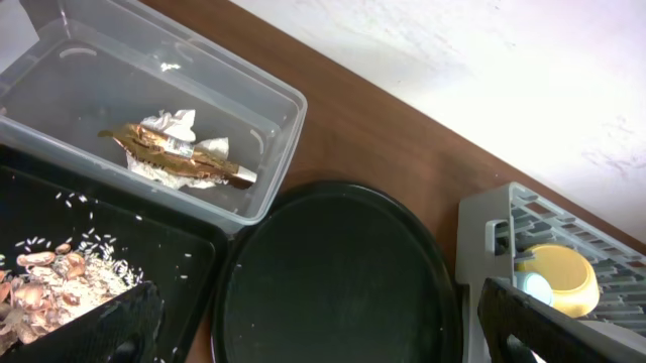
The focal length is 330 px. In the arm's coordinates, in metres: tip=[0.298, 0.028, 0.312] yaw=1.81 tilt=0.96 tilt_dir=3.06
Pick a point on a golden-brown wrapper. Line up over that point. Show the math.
Golden-brown wrapper: at (183, 159)
Spot straight below the gripper: (202, 321)
Error right in the image ≈ -0.052 m
Error up in the image ≈ 0.169 m
Image right, in the arm's axes = (cos(yaw), sin(yaw)) = (cos(1.81), sin(1.81)) = (-0.237, 0.972)
Image up, in the arm's axes = (-sin(yaw), cos(yaw)) = (-0.972, -0.237)
Move = error right · image right + error up · image up = -0.052 · (-0.237, 0.972) + 0.169 · (-0.972, -0.237) = (-0.152, -0.091) m
New position = tip + move = (0.298, 0.028) + (-0.152, -0.091) = (0.146, -0.063) m
Length of the move = √((-0.152)² + (-0.091)²) = 0.177 m
Lined up before moving (within 0.02 m)? 0.177 ≥ 0.02, so no
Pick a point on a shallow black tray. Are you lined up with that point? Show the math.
Shallow black tray: at (132, 237)
Spot straight below the gripper: (202, 321)
Error right in the image ≈ -0.088 m
Error up in the image ≈ 0.084 m
Image right, in the arm's axes = (cos(yaw), sin(yaw)) = (cos(1.81), sin(1.81)) = (-0.237, 0.972)
Image up, in the arm's axes = (-sin(yaw), cos(yaw)) = (-0.972, -0.237)
Move = error right · image right + error up · image up = -0.088 · (-0.237, 0.972) + 0.084 · (-0.972, -0.237) = (-0.061, -0.105) m
New position = tip + move = (0.298, 0.028) + (-0.061, -0.105) = (0.237, -0.077) m
Length of the move = √((-0.061)² + (-0.105)²) = 0.121 m
Lined up (within 0.02 m)? 0.121 ≥ 0.02, so no
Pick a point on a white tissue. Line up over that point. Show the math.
White tissue: at (177, 125)
Spot straight below the gripper: (202, 321)
Error right in the image ≈ -0.066 m
Error up in the image ≈ 0.209 m
Image right, in the arm's axes = (cos(yaw), sin(yaw)) = (cos(1.81), sin(1.81)) = (-0.237, 0.972)
Image up, in the arm's axes = (-sin(yaw), cos(yaw)) = (-0.972, -0.237)
Move = error right · image right + error up · image up = -0.066 · (-0.237, 0.972) + 0.209 · (-0.972, -0.237) = (-0.188, -0.114) m
New position = tip + move = (0.298, 0.028) + (-0.188, -0.114) = (0.110, -0.086) m
Length of the move = √((-0.188)² + (-0.114)²) = 0.220 m
Lined up before moving (within 0.02 m)? 0.220 ≥ 0.02, so no
